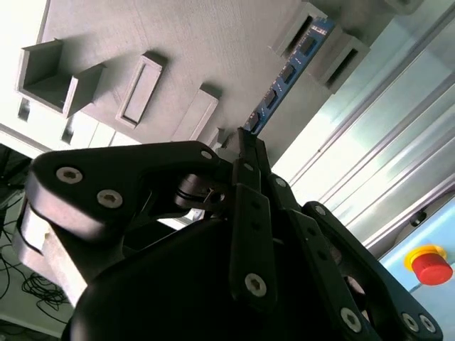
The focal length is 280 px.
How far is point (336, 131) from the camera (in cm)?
23.8
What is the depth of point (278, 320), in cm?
6.6
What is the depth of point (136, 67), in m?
0.202
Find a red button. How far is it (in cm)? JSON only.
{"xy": [431, 269], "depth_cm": 24.3}
